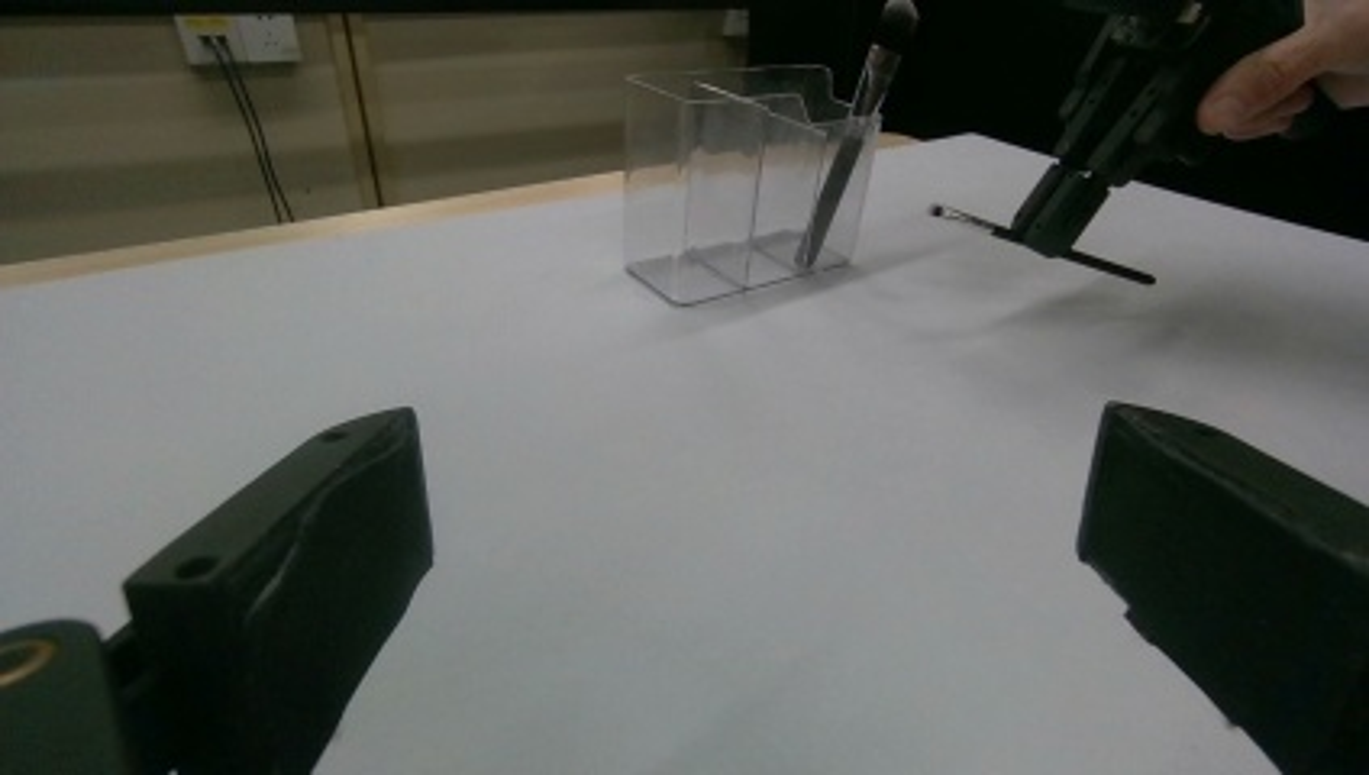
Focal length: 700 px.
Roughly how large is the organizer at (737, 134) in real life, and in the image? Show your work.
True size: about 13.0 cm
Edge pixels: (627, 185), (866, 185)
Size in the image = 866 - 627 = 239 px
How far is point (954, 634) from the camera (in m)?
0.200
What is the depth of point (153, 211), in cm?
121.5
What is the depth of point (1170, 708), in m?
0.185
